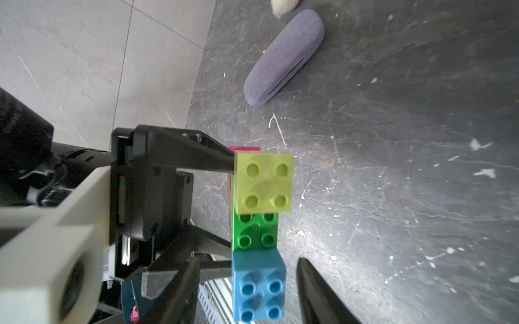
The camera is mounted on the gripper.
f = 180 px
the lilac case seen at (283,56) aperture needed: 6.3cm
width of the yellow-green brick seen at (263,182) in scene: 3.1cm
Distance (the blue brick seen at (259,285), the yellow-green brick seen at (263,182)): 5.7cm
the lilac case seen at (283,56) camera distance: 27.9cm
